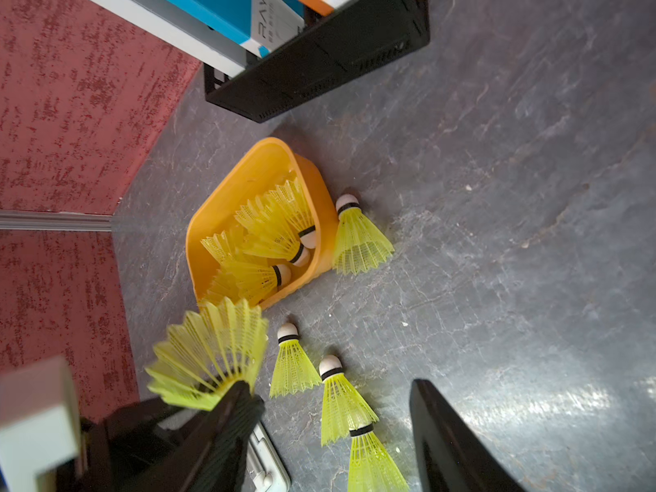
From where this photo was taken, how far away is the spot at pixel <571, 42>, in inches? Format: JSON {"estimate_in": 8.2}
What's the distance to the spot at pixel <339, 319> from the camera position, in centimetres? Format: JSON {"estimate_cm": 33.8}
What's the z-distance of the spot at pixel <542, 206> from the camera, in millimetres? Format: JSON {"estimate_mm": 221}
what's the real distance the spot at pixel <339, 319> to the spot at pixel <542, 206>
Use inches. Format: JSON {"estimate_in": 8.9}
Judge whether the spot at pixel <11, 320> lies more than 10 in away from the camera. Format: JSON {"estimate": true}
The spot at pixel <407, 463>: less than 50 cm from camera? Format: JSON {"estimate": true}
